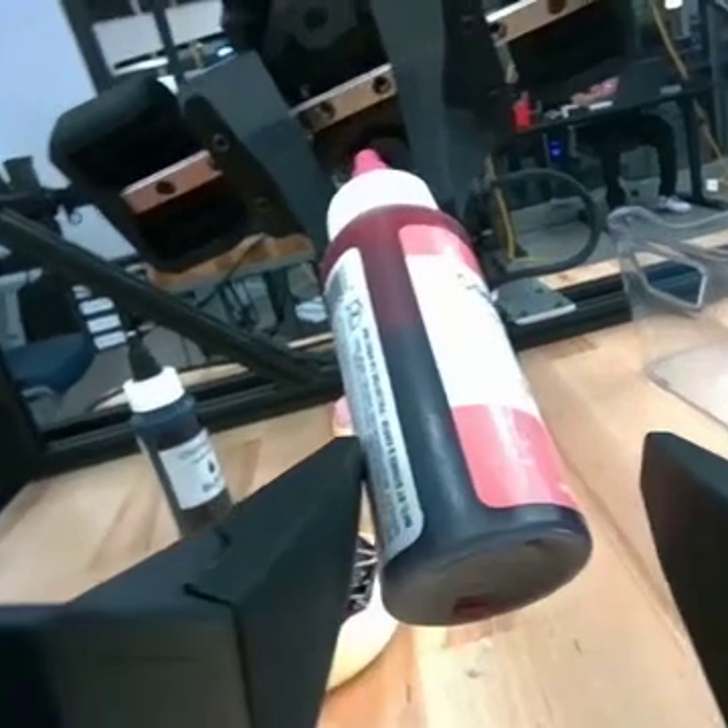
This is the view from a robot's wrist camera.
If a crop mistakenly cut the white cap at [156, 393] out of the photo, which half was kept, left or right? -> Right
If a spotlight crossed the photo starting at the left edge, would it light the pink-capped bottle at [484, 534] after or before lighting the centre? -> After
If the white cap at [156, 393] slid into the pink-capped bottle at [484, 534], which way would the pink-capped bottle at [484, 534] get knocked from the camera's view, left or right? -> Right
